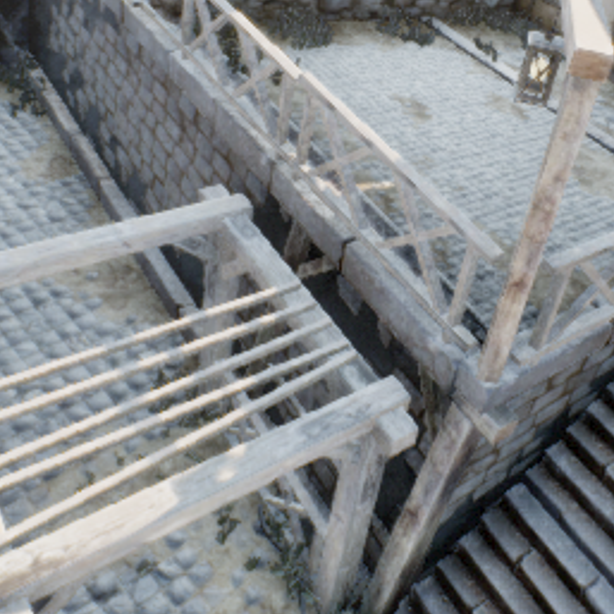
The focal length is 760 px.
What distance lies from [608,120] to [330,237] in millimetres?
4987

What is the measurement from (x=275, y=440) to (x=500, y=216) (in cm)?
356

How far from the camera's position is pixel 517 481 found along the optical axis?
8352 millimetres

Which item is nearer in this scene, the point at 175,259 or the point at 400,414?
the point at 400,414

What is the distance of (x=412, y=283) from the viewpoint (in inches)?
270

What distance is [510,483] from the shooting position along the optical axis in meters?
8.26

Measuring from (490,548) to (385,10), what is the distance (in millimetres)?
7773

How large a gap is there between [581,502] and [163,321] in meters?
5.92

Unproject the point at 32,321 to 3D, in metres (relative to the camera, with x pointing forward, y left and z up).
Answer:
(11.00, 3.45, -0.04)

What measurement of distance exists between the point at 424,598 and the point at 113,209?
7.20 meters

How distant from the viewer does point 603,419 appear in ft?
26.7

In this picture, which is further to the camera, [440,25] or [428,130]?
[440,25]

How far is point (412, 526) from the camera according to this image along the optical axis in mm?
7589

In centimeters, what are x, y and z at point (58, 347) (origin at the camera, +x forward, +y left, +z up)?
(1072, 302, -37)

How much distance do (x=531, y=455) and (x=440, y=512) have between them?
49.9 inches

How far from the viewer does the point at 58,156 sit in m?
13.7

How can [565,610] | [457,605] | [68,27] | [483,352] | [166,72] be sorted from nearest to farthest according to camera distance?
1. [483,352]
2. [565,610]
3. [457,605]
4. [166,72]
5. [68,27]

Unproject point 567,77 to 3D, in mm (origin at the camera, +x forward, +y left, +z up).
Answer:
(5016, -1838, 1601)

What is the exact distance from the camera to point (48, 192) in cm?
1296

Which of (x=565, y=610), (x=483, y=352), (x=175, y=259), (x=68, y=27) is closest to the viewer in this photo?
(x=483, y=352)

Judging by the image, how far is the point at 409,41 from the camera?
36.7 feet

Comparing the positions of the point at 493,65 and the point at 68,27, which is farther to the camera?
the point at 68,27

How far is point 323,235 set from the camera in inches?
308
